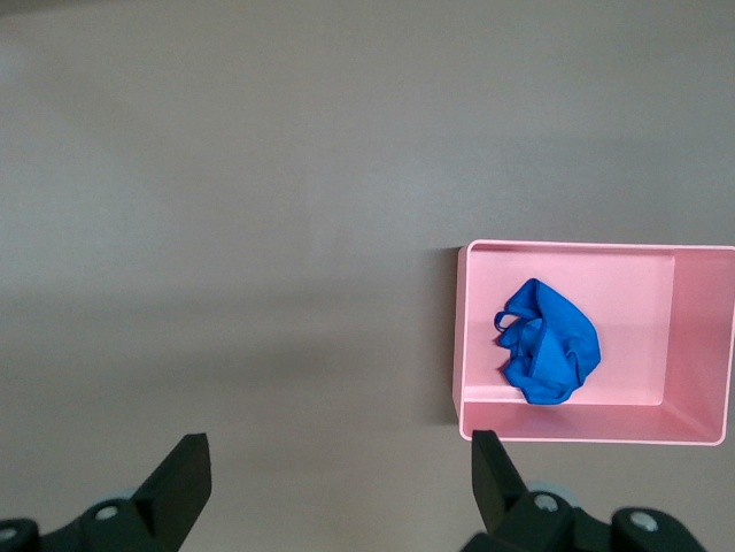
**Left or right: which direction should I push the cloth at (x=552, y=344) to close its gap with the photo's centre line?**
Left

**If only the left half of the picture were kept, would the cloth at (x=552, y=344) be cropped out?**
Yes

